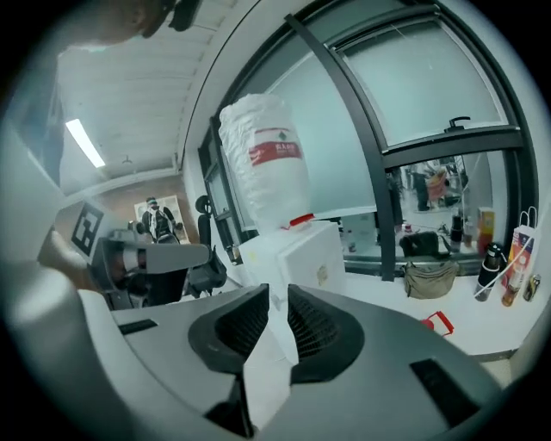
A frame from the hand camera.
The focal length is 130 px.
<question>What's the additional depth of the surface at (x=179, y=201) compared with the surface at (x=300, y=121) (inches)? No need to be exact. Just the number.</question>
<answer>78</answer>
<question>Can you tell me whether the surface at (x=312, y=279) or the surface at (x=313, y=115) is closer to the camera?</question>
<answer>surface at (x=312, y=279)</answer>
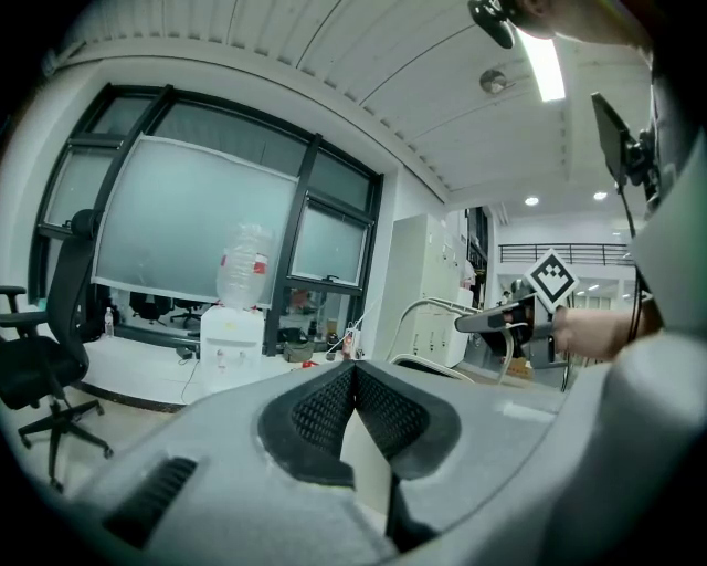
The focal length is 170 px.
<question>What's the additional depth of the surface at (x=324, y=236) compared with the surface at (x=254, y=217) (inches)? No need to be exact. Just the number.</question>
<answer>16</answer>
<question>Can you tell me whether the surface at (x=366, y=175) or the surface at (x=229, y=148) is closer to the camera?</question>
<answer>surface at (x=229, y=148)</answer>
